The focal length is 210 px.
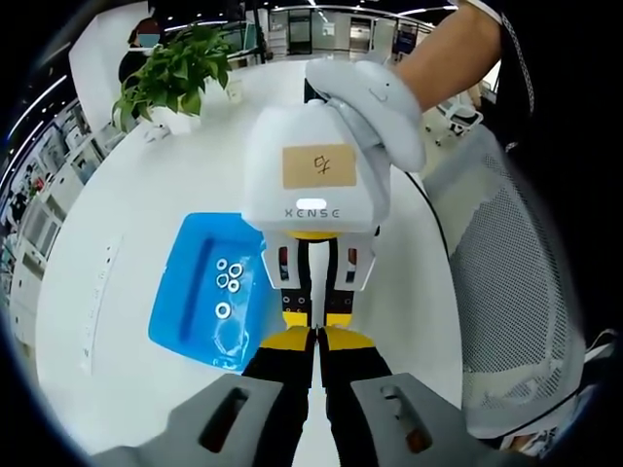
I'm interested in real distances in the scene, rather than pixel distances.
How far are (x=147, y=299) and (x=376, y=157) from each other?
0.327m

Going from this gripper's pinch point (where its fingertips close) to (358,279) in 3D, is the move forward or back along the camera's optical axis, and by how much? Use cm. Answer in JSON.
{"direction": "forward", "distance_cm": 3.6}

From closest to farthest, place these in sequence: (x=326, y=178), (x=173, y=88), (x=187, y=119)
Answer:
(x=326, y=178)
(x=173, y=88)
(x=187, y=119)

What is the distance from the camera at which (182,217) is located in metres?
0.296

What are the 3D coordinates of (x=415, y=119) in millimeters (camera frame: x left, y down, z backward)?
(-37, -43, -62)

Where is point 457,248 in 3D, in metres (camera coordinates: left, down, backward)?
(-0.236, 0.023, -0.286)

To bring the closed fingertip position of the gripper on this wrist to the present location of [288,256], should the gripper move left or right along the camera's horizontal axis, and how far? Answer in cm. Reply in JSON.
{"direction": "left", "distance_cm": 2.4}

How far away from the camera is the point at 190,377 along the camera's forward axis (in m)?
0.163

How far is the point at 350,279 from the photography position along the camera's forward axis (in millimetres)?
151

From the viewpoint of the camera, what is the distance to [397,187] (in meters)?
0.329

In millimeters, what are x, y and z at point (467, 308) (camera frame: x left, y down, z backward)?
(-220, 108, -225)

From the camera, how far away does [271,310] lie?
21.9 centimetres

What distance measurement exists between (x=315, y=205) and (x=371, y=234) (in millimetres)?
82

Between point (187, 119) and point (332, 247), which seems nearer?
point (332, 247)

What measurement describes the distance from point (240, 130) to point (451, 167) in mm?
478

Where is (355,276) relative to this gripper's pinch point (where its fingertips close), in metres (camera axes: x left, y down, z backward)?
(-0.026, -0.027, -0.035)

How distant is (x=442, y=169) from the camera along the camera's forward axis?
300 millimetres

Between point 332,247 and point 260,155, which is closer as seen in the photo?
point 260,155

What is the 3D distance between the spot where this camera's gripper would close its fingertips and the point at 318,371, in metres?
0.104

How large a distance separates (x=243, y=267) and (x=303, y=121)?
0.214 metres

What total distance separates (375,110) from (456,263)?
1.034 feet

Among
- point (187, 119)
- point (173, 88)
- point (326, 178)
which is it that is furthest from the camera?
point (187, 119)

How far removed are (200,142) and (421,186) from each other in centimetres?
52.7

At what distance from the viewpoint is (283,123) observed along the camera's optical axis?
0.232ft

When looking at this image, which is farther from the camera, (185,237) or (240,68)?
(240,68)

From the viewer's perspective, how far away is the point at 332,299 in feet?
0.511

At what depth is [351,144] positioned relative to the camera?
0.067m
